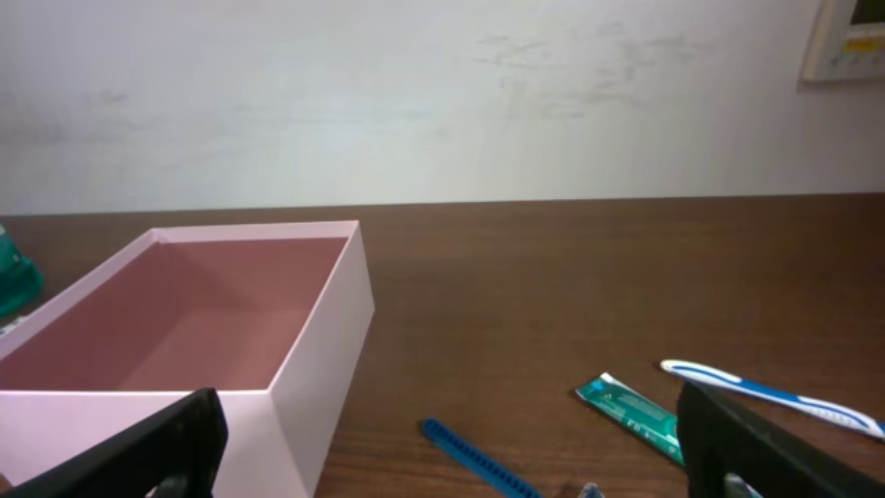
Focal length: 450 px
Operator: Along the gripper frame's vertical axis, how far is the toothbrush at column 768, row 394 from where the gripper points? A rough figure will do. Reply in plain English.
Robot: The up/down offset of the toothbrush at column 768, row 394 from the tool axis, in the end effector's frame, is 14cm down.
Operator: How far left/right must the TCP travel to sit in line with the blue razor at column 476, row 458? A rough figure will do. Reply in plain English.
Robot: About 2cm to the right, I think.
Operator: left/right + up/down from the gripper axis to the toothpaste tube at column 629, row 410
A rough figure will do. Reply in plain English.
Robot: The alignment correction needed for the toothpaste tube at column 629, row 410 in the gripper frame is 12cm to the right and 14cm down.
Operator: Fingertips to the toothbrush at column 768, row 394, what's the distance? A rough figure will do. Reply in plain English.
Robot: I estimate 30cm.
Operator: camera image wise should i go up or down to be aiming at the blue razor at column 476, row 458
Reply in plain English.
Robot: It's down.
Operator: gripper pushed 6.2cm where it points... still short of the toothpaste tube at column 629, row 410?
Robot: yes
